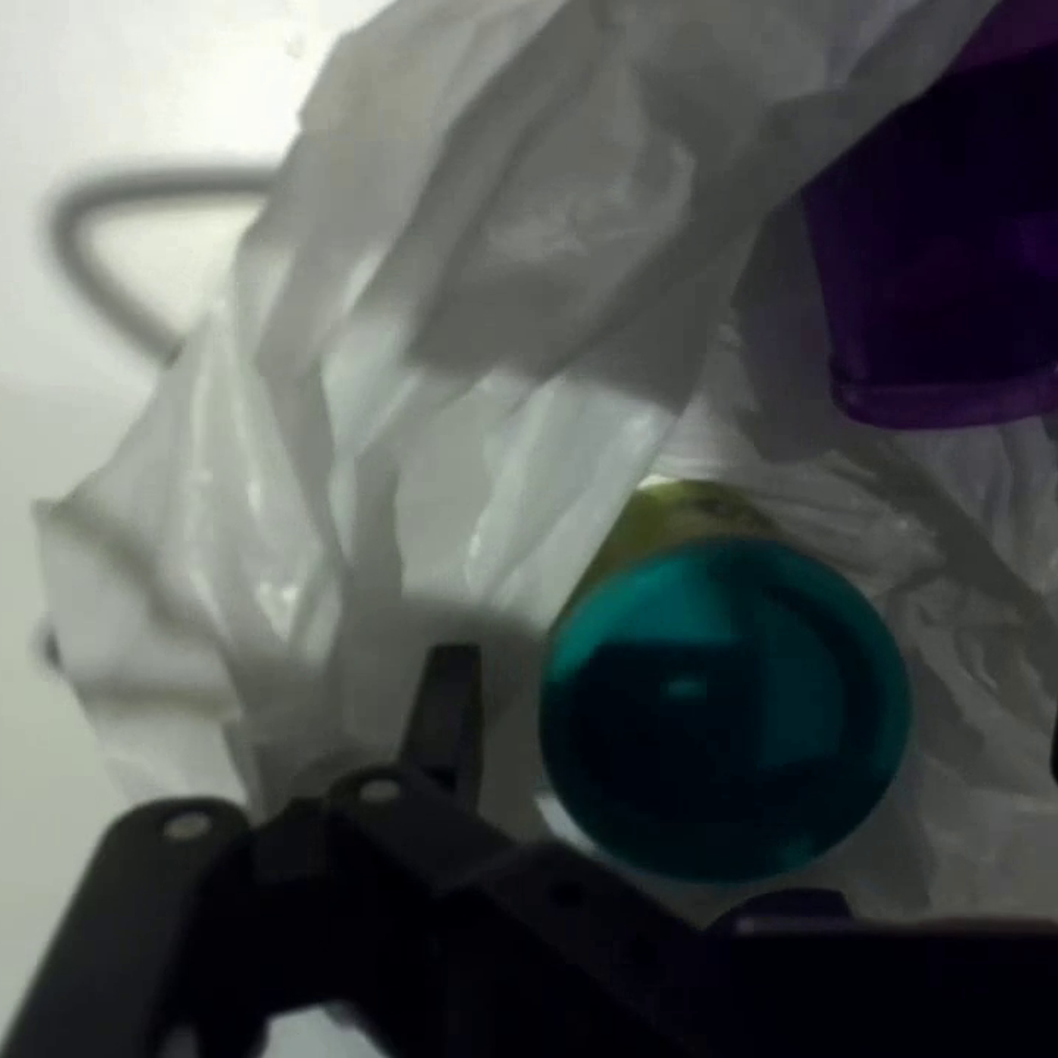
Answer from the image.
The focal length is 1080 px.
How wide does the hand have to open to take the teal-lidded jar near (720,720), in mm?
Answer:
49 mm
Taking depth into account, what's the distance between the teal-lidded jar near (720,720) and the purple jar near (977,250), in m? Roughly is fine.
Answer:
0.07 m
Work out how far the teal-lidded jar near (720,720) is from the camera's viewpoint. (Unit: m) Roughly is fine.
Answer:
0.15 m
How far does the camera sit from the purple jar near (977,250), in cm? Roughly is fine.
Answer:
14 cm
